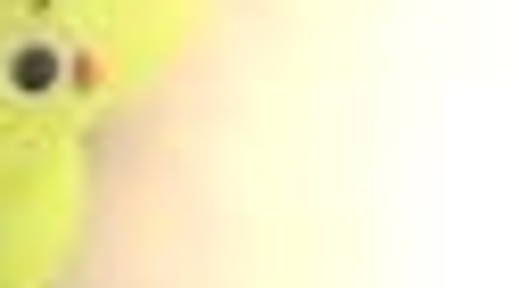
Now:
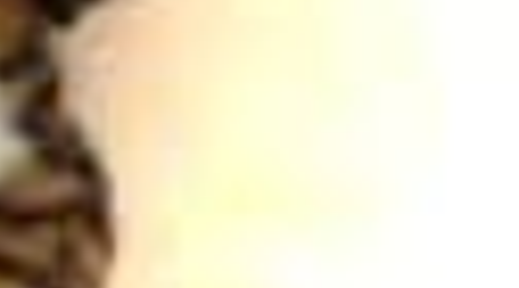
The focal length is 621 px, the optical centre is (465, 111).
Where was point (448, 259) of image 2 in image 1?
out of view
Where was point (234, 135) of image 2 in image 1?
out of view
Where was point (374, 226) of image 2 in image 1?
out of view
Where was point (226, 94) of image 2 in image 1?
out of view
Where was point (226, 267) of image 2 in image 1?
out of view
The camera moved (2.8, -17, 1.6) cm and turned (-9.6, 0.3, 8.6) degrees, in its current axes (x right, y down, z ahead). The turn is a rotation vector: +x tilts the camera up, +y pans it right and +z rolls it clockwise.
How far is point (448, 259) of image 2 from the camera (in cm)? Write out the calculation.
Same point in image 1: out of view, so can't triangulate
Depth ≈ 16.2 cm
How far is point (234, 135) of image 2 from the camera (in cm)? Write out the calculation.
Same point in image 1: out of view, so can't triangulate
Depth ≈ 13.4 cm
